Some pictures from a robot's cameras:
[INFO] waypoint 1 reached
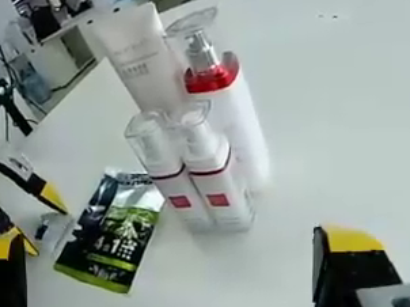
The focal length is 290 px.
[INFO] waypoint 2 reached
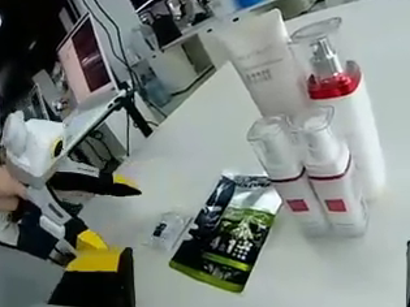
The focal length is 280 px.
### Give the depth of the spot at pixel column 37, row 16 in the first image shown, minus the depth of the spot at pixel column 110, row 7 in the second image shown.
-89.0 cm.

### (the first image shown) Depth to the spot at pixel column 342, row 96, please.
31.1 cm.

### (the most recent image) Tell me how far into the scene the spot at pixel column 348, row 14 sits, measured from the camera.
72.6 cm.

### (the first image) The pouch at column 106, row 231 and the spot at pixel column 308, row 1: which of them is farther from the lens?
The spot at pixel column 308, row 1.

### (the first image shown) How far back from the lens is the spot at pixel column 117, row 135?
44.4 cm.

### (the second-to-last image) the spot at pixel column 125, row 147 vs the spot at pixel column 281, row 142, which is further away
The spot at pixel column 125, row 147.

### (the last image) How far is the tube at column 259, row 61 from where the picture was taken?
20.3 cm.

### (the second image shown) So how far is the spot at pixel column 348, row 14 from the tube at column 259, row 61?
76.9 cm.

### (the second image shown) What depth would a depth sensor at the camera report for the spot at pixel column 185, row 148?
53.4 cm.

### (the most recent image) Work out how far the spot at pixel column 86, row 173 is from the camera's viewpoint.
35.2 cm.

